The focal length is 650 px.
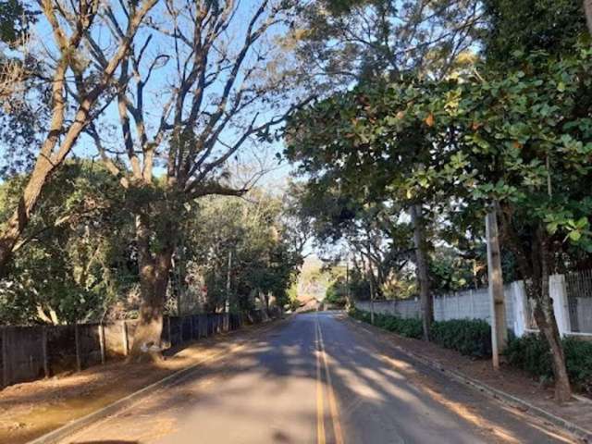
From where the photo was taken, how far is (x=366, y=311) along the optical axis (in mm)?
65000

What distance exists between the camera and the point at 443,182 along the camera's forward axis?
1104 centimetres

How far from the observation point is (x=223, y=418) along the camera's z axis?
11258mm

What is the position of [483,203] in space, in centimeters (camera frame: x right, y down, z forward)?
(315, -30, 1091)

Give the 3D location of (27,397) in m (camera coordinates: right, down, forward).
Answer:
(-6.00, 3.91, 14.50)

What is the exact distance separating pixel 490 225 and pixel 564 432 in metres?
8.71

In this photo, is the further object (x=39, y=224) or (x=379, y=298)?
(x=379, y=298)

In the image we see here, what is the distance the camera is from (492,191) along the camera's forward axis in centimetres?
1016

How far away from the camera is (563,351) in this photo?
44.7 ft

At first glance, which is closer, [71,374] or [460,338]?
[71,374]

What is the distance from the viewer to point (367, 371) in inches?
721

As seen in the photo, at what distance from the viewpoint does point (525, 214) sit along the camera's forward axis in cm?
1106

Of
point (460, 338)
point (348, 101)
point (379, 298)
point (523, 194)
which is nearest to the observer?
point (523, 194)

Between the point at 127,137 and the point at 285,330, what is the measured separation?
1048 inches

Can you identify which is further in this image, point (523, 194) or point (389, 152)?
point (389, 152)

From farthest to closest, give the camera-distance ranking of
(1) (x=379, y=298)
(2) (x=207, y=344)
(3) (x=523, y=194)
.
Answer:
(1) (x=379, y=298) → (2) (x=207, y=344) → (3) (x=523, y=194)

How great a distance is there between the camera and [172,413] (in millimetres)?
12133

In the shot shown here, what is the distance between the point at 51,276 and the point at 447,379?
1266 cm

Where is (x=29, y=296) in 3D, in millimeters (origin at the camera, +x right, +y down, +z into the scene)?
(-9225, 2574, 22453)

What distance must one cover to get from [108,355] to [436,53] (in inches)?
710

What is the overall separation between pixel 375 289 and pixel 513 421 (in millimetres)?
52529

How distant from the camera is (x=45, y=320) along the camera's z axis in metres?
24.0

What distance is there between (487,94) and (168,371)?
42.7 ft
